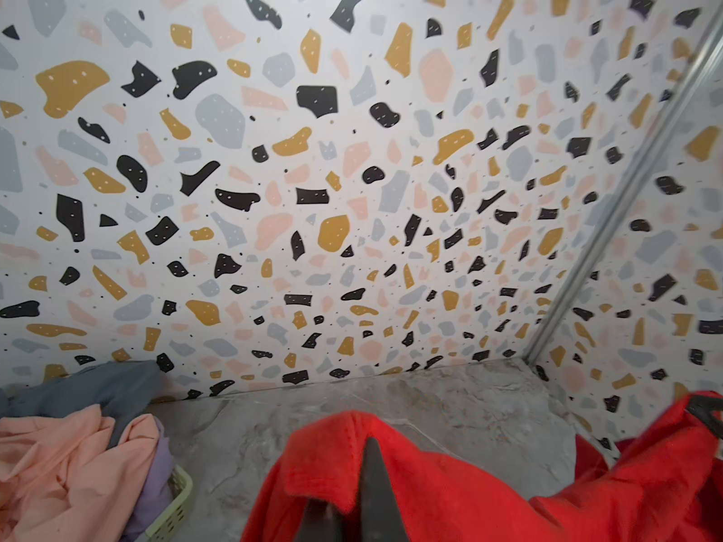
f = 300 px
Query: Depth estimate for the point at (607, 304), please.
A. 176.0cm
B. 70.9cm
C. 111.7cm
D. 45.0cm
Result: B
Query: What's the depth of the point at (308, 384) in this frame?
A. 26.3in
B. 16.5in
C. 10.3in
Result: A
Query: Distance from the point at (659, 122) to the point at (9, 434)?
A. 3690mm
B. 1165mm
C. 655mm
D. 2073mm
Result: B
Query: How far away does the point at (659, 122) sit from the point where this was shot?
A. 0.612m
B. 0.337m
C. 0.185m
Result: A
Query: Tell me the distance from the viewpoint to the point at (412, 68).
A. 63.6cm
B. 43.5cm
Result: B
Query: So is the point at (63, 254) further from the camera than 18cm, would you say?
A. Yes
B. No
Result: A
